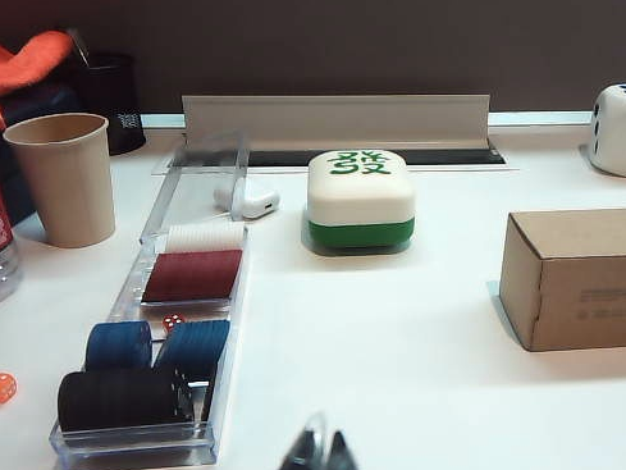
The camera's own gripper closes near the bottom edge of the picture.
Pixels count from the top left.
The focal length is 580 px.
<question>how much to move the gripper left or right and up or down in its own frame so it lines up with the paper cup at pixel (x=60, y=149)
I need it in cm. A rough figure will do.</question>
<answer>The sideways and vertical offset from the gripper's axis to the paper cup at pixel (x=60, y=149) is 23 centimetres to the left and 8 centimetres down.</answer>
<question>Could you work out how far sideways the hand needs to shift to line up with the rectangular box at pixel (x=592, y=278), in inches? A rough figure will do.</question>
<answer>Roughly 5 inches to the right for the rectangular box at pixel (x=592, y=278).</answer>
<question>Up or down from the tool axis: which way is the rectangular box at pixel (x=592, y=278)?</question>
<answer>In the gripper's frame, the vertical direction toward the rectangular box at pixel (x=592, y=278) is down.</answer>
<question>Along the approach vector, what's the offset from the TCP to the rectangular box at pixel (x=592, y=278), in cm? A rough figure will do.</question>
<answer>Roughly 22 centimetres ahead of the tips.</answer>
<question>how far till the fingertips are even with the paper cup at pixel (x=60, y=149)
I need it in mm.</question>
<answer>335 millimetres or so.</answer>
